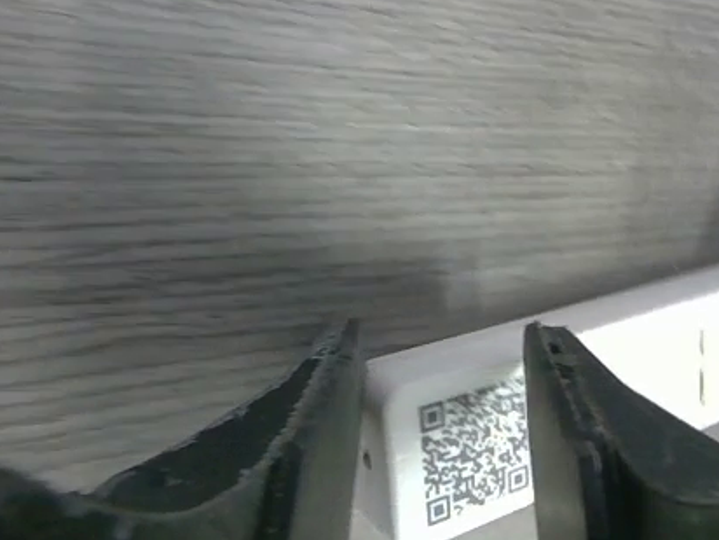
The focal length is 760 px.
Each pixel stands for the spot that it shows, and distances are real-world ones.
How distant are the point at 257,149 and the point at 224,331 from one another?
0.111 ft

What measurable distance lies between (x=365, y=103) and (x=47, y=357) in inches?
2.69

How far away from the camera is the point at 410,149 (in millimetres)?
147

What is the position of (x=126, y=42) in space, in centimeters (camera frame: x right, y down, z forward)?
(-3.5, -3.5, 11.9)

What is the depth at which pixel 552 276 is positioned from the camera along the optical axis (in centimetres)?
17.6

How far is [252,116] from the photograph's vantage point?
0.430ft

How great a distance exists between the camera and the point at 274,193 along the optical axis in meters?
0.138

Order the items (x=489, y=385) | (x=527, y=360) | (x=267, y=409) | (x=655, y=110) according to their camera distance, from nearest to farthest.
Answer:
(x=267, y=409)
(x=527, y=360)
(x=489, y=385)
(x=655, y=110)

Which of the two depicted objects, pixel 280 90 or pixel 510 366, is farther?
pixel 510 366

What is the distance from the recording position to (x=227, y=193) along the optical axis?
134mm

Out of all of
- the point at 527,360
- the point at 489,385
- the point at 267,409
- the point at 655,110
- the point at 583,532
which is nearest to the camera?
the point at 583,532

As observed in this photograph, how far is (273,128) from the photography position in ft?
0.438

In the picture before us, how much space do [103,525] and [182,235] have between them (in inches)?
3.77

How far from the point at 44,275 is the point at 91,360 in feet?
0.056

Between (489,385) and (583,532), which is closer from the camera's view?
(583,532)

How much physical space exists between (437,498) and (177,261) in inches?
2.69

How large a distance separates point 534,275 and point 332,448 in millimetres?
96

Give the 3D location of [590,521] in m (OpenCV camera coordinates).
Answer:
(0.023, 0.025, 0.074)

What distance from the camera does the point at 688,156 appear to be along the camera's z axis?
0.185 metres

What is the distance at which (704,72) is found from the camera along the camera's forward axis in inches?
7.00

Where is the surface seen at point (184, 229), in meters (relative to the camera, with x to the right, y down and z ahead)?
(-0.029, -0.007, 0.133)

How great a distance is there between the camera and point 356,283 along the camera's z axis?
152mm
